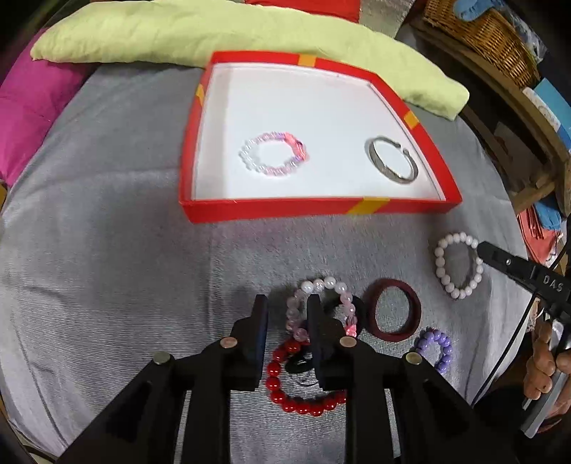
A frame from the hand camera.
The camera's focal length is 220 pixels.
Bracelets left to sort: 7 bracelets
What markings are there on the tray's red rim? Yellow-orange patches
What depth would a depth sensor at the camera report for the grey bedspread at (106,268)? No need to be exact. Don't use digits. one hundred eighteen millimetres
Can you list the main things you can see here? Bracelets, red-rimmed white tray, grey cloth, black gripper, a hand
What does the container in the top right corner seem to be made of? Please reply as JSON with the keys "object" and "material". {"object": "container in the top right corner", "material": "woven wicker"}
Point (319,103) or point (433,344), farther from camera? point (319,103)
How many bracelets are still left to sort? There are 7 bracelets left to sort.
